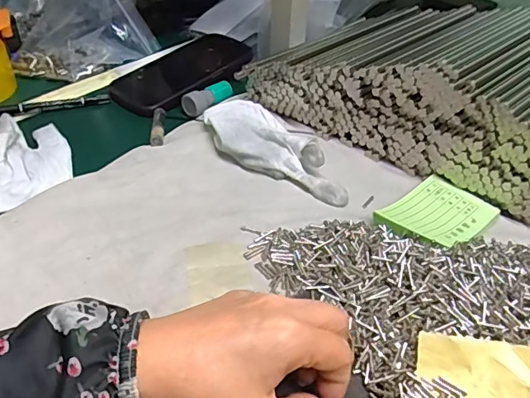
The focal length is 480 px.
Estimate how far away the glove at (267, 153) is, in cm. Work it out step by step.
Opposite edges: (207, 108), (349, 199)
Physical size ≈ 15.9 cm
Size in pixels = √((349 − 207)² + (199 − 108)²) = 169 px
Distance from the camera = focal length × physical size / size in pixels = 480 × 15.9 / 169 = 45.2 cm
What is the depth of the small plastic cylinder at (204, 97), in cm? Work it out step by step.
Opposite edges: (182, 110), (231, 85)
Physical size ≈ 6.0 cm
Size in pixels = √((231 − 182)² + (110 − 85)²) = 55 px
Distance from the camera = focal length × physical size / size in pixels = 480 × 6.0 / 55 = 52.4 cm
